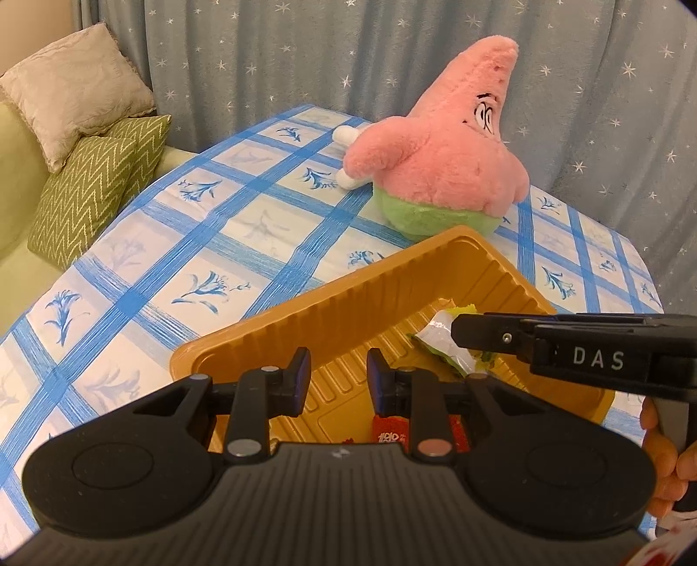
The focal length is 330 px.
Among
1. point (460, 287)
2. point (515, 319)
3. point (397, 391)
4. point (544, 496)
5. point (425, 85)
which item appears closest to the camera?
point (544, 496)

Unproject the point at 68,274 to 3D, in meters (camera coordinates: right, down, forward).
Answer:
(-0.296, -0.002, 0.261)

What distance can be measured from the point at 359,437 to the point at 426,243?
16.3 cm

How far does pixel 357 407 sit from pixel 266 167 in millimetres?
343

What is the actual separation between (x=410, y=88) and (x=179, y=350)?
0.63m

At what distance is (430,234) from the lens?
0.33 m

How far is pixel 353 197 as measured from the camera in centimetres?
40.6

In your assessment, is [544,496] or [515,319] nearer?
[544,496]

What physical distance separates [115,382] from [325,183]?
340 mm

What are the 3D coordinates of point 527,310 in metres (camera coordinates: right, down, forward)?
(0.162, 0.030, 0.247)

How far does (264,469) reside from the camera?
5.3 cm

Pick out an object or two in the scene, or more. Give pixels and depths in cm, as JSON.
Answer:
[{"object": "pink star plush", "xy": [436, 174], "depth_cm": 27.9}, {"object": "red packet", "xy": [390, 433], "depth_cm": 20.5}, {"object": "gold plastic tray", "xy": [305, 305], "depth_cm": 20.8}]

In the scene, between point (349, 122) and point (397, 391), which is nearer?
point (397, 391)

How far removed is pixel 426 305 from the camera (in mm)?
299

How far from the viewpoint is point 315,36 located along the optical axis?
551 millimetres

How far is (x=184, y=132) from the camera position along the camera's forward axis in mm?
886

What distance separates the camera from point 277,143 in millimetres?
483

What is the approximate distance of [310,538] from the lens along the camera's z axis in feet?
0.12
